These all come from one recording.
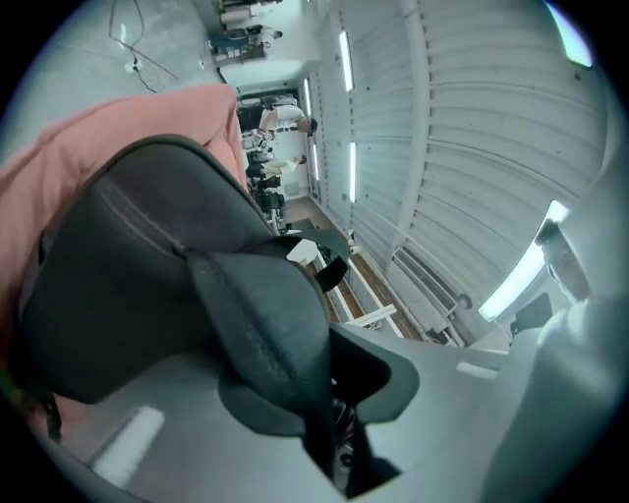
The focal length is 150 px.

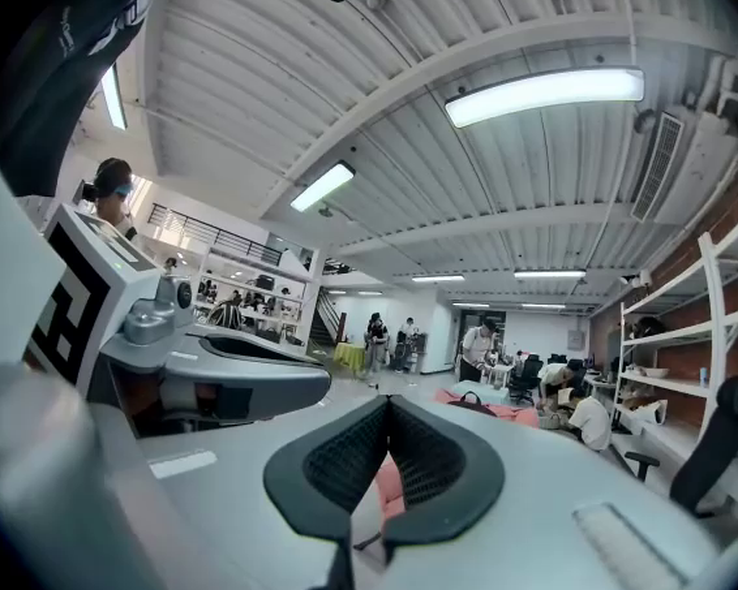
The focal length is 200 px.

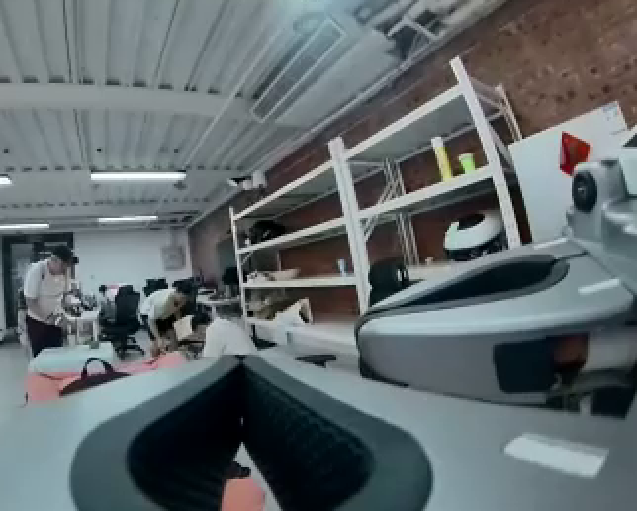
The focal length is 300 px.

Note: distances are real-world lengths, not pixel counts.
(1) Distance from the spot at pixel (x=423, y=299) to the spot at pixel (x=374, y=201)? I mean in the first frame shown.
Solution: around 2.13 metres
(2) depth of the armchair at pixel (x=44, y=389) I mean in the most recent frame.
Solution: around 0.74 metres
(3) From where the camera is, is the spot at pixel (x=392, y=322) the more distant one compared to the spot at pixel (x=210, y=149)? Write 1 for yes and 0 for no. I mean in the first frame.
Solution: 1
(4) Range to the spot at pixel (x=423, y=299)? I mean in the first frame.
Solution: around 1.83 metres
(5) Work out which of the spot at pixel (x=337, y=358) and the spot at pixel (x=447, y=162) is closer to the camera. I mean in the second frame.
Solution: the spot at pixel (x=447, y=162)
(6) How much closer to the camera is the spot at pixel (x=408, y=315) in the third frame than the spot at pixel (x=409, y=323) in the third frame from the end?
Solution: 1.95 metres
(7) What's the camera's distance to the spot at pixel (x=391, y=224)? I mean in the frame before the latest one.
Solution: around 3.19 metres
